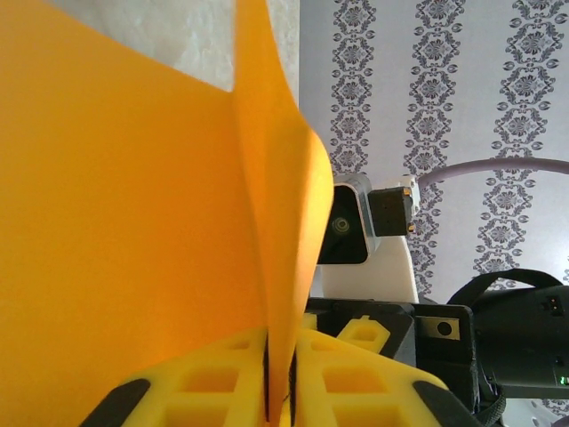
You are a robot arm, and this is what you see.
Please estimate the fingertips' distance from the paper near 133,222. Use centimeters.
12.2 centimeters
